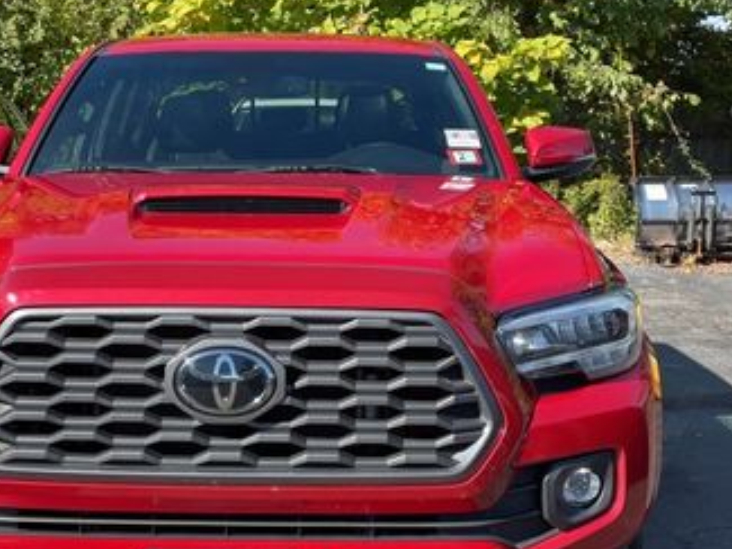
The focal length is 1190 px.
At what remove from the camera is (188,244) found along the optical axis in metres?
2.77

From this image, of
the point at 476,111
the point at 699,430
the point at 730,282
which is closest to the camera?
the point at 476,111

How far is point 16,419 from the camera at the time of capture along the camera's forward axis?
2.56 metres

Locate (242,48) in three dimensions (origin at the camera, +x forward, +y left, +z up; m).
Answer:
(4.41, 0.46, 0.84)

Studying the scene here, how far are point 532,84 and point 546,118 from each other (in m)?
0.38

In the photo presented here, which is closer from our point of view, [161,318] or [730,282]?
[161,318]

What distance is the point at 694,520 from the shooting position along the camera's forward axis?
4.74m

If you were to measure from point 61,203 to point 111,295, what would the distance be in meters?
0.75

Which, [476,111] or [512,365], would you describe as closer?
[512,365]

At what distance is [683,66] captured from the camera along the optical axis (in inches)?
580

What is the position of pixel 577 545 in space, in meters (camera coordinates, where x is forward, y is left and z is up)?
(2.69, -0.47, -0.61)

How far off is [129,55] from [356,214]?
66.9 inches

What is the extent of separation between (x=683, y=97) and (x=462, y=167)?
9.89 m

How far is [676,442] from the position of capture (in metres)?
5.77

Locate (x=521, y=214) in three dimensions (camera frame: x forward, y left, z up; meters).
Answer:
(3.29, -0.43, 0.16)

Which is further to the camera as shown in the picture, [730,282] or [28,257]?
[730,282]

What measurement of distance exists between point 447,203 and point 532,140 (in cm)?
117

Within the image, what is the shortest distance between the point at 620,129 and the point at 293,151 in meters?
10.1

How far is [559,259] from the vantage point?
296 centimetres

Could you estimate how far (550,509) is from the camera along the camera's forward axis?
2679mm

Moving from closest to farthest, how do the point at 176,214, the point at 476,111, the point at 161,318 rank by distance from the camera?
the point at 161,318
the point at 176,214
the point at 476,111

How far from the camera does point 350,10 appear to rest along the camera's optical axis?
10.8 metres

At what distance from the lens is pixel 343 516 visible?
2.61m
